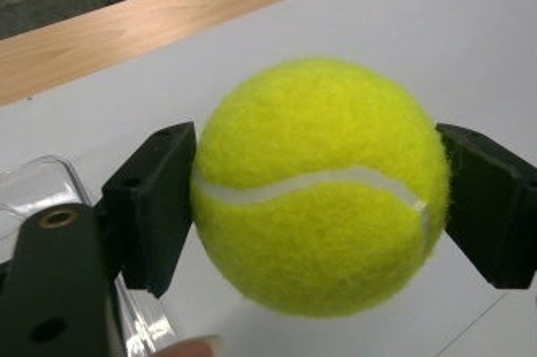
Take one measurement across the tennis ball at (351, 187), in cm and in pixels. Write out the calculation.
Real size ≈ 6.8 cm
Opposite edges: (191, 187), (447, 187)
Size in pixels = 447 - 191 = 256 px
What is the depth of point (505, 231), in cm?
8.0
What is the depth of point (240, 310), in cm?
19.3
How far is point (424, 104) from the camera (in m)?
0.278
